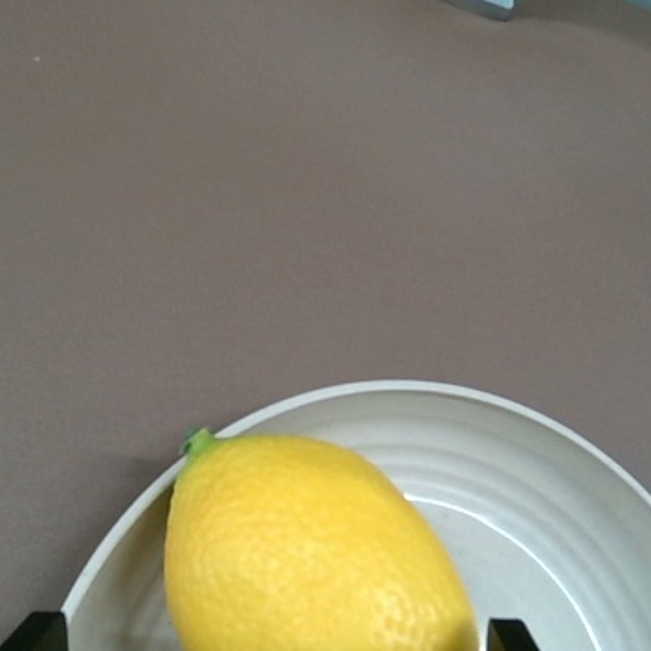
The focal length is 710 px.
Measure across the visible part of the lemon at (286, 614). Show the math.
Actual size ≈ 6.1 cm
Edge pixels: (170, 609), (476, 623)
Size in pixels = √((476 − 170)² + (623 − 609)²) = 306 px
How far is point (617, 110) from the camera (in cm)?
29.9
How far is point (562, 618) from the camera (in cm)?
20.3
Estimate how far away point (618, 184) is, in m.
0.28
